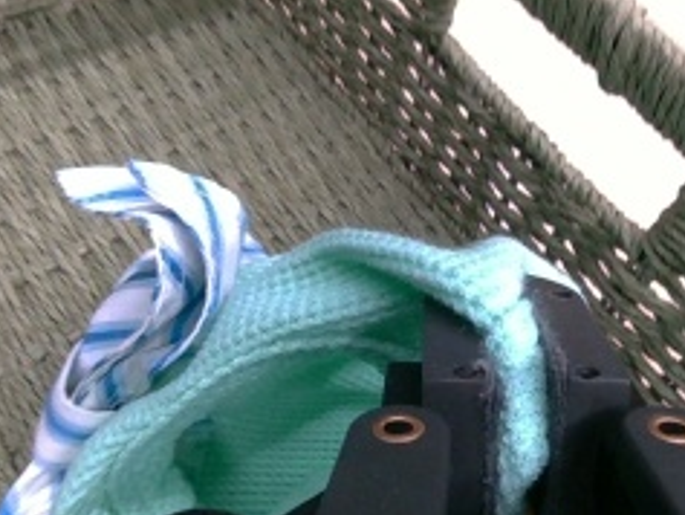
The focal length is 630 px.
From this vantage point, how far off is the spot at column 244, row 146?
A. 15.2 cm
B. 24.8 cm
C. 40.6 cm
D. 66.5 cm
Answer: B.
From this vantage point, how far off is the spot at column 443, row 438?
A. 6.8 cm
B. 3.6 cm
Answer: A.
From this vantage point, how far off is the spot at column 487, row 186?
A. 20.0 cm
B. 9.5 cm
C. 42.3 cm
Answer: A.
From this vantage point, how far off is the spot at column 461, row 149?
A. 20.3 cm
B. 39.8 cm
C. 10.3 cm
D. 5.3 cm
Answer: A.
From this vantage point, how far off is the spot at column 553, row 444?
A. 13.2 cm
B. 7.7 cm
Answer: B.
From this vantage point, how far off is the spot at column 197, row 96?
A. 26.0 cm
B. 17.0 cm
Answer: A.
